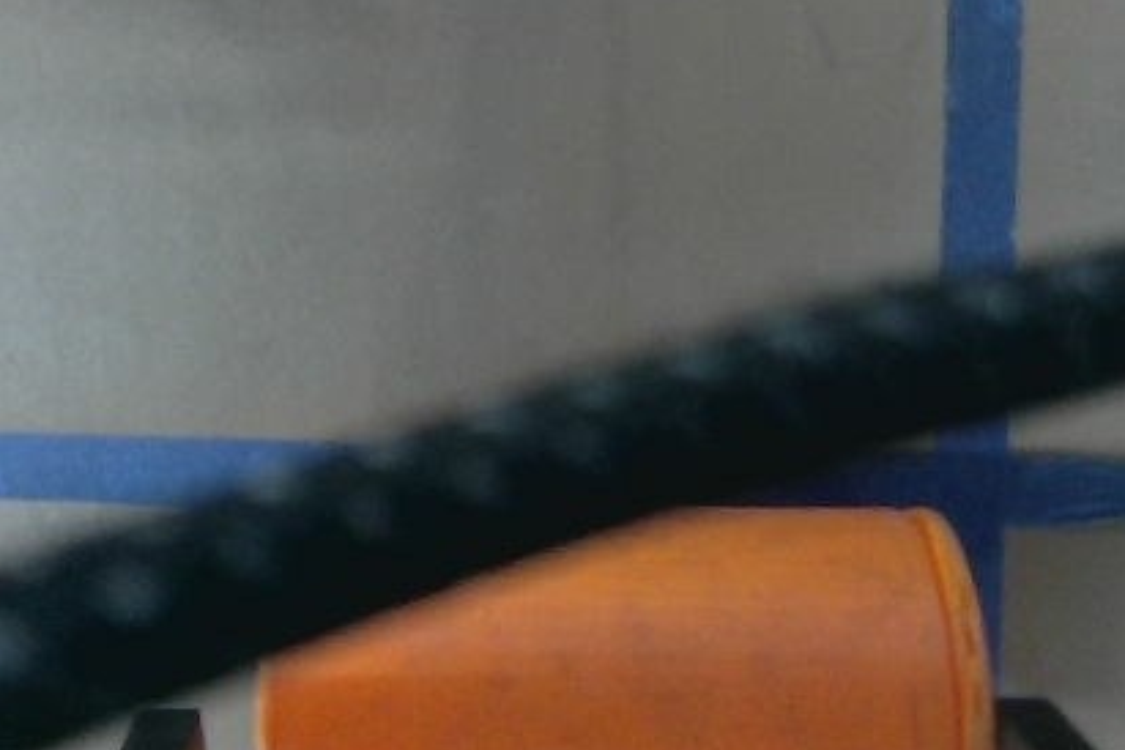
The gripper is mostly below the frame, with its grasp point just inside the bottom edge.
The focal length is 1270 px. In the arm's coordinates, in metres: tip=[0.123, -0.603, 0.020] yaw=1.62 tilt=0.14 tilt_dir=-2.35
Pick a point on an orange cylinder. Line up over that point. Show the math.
Orange cylinder: at (619, 704)
Going straight down, the gripper lands at: (585, 736)
Gap right in the picture ≈ 0.004 m
Gap up in the picture ≈ 0.010 m
Picture right, in the arm's axes = (cos(yaw), sin(yaw)) = (cos(1.62), sin(1.62)) = (-0.049, 0.999)
Picture up, in the arm's axes = (-sin(yaw), cos(yaw)) = (-0.999, -0.049)
Move = gap right · picture right + gap up · picture up = 0.004 · (-0.049, 0.999) + 0.010 · (-0.999, -0.049) = (-0.010, 0.004) m
Target = tip + move = (0.123, -0.603) + (-0.010, 0.004) = (0.113, -0.599) m
Length of the move = √((-0.010)² + 0.004²) = 0.011 m
Lined up before moving (within 0.02 m)? 0.011 < 0.02, so yes
